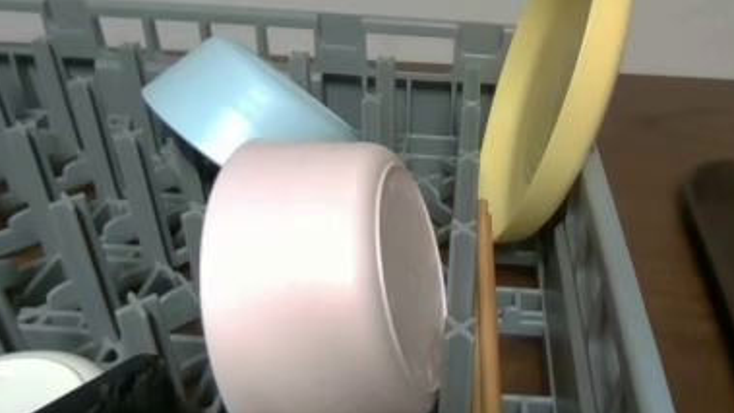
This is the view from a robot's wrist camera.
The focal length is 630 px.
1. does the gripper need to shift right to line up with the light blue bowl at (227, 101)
No.
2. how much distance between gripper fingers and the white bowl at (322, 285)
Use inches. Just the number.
4
